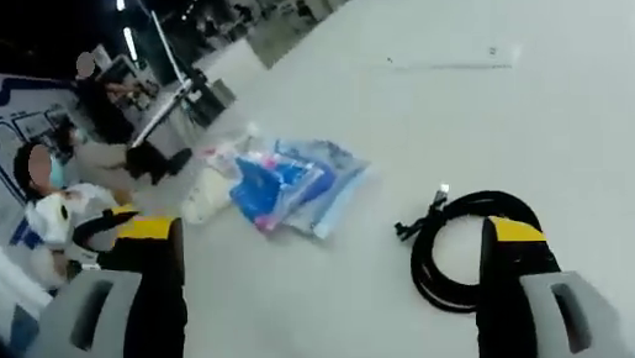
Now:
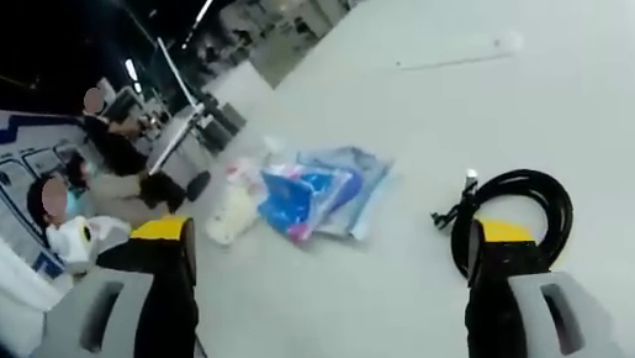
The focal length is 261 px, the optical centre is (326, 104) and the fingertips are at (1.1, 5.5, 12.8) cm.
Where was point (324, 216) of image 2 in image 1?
[291, 209]
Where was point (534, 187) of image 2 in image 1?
[499, 208]
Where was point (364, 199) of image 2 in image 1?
[332, 197]
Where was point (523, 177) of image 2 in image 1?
[488, 199]
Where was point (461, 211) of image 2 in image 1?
[426, 225]
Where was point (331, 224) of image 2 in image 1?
[297, 218]
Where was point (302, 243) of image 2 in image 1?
[269, 233]
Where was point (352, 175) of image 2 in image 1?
[323, 172]
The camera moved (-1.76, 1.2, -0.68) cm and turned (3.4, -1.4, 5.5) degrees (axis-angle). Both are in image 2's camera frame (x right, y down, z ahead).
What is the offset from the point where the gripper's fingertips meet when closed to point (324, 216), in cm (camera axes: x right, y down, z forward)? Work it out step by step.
Same point in image 1: (291, 209)
Lens distortion: too large to triangulate
Depth: about 28.6 cm
Right of the camera: about -0.3 cm
Down from the camera: about 13.1 cm
From the fingertips = (right, down, depth) - fingertips = (-0.3, 13.1, 28.6) - (1.1, 5.5, 12.8) = (-1.4, 7.6, 15.8) cm
Between the fingers? no
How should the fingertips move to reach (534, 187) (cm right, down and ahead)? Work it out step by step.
Same point in image 1: (499, 208)
Lens distortion: too large to triangulate
Depth: about 16.4 cm
Right of the camera: about 18.0 cm
Down from the camera: about 7.1 cm
From the fingertips = (right, down, depth) - fingertips = (18.0, 7.1, 16.4) - (1.1, 5.5, 12.8) = (16.9, 1.6, 3.6) cm
Between the fingers? no
